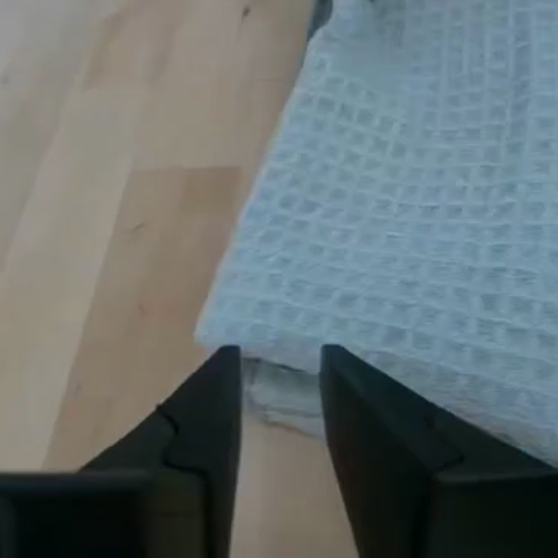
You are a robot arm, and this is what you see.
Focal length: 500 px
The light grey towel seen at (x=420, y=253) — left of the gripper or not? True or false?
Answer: False
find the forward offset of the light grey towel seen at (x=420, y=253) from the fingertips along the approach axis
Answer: About 4.3 cm
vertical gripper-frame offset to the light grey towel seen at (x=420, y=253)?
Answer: Up by 1.4 cm
